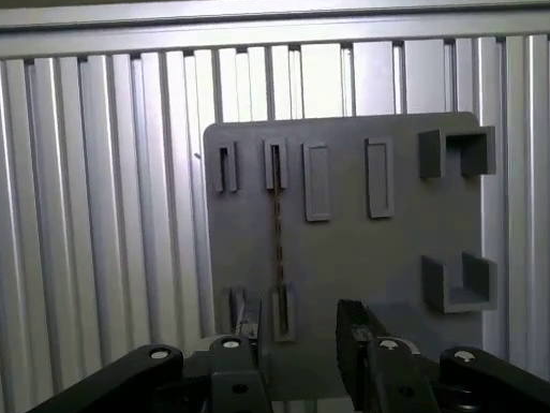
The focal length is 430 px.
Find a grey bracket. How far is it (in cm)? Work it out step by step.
Position in the image: (466, 289)
Edges: (421, 283), (495, 283)
Span in the image = 495 - 421 = 74 px
True span ~ 5.0 cm
Distance from the camera = focal length * true span / span in the image = 430 * 5.0 / 74 = 29.1 cm
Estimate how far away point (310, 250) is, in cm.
32.0
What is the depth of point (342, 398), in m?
0.335
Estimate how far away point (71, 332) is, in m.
0.328
